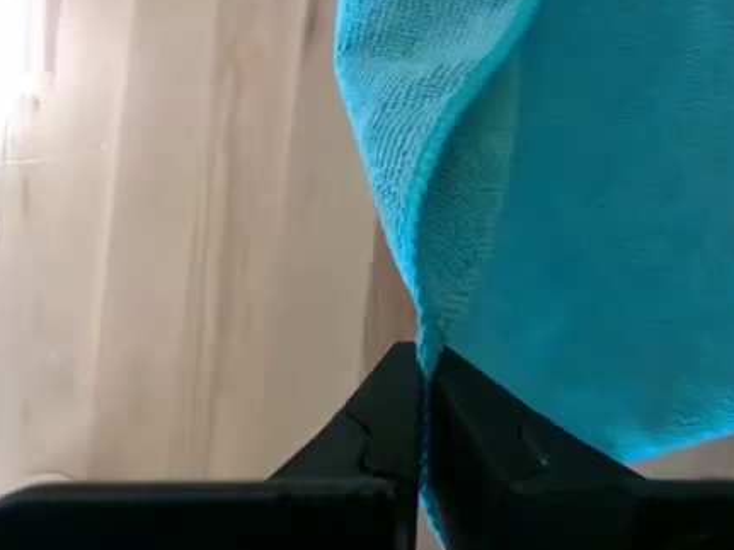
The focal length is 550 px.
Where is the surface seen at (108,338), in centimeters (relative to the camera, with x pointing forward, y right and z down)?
(26.8, -12.5, 3.1)

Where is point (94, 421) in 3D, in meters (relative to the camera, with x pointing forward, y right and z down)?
(0.271, -0.134, 0.072)

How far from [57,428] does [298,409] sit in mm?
133

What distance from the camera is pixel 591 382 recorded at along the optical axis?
0.181m

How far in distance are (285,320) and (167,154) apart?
96mm

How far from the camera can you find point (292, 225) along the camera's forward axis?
0.241m

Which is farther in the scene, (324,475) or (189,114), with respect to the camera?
(189,114)

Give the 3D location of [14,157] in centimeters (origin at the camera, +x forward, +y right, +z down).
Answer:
(28.3, -18.0, -6.0)

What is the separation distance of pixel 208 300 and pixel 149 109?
95mm

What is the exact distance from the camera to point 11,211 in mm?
284

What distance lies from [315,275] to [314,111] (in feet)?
0.230

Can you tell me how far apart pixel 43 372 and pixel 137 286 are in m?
0.071

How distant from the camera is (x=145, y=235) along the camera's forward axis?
262 mm

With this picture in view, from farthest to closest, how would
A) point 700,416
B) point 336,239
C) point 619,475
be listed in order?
point 336,239
point 700,416
point 619,475

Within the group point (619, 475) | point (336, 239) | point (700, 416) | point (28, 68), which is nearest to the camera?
point (619, 475)

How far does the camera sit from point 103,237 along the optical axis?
268 millimetres

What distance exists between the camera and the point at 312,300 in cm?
23.8

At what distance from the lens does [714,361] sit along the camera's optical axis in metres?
0.177

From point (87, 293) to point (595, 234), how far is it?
23.2cm

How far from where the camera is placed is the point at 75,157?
0.272 m

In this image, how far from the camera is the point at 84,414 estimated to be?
27.3 cm

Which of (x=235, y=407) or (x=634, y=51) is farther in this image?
(x=235, y=407)

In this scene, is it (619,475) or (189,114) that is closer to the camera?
(619,475)
